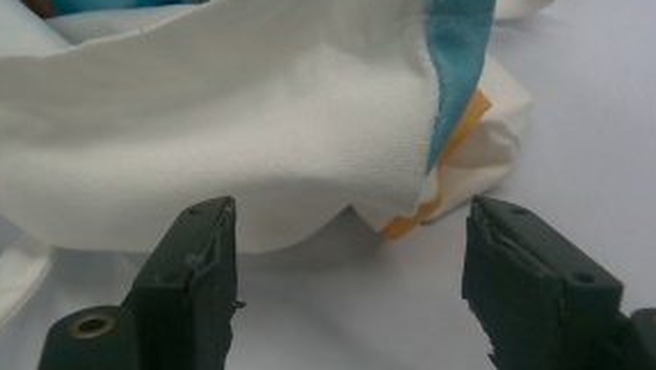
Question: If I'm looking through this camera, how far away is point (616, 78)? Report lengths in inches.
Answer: I'd estimate 9.0 inches.

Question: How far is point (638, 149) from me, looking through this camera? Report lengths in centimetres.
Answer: Estimated at 20.0 centimetres.

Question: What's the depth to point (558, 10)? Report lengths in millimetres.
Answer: That's 264 millimetres.

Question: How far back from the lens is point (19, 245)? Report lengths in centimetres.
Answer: 17.5 centimetres or so.

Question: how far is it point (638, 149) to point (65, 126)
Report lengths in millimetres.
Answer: Roughly 210 millimetres.

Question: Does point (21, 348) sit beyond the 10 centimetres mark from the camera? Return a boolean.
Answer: true

